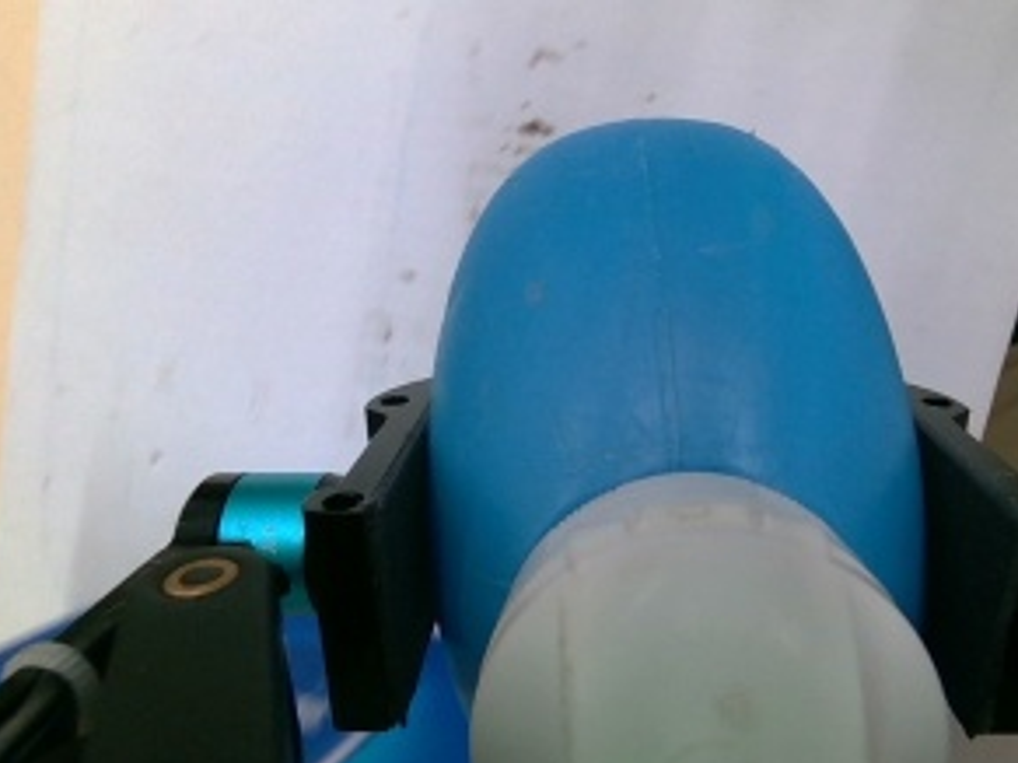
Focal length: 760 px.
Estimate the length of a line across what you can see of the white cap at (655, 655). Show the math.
Real size: about 3.5 cm
Opposite edges: (486, 657), (924, 653)
Size in pixels = sqrt((924 - 486)^2 + (657 - 653)^2) = 438 px
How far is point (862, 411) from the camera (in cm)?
8.8
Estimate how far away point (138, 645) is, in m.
0.063
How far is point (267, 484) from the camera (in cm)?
8.6
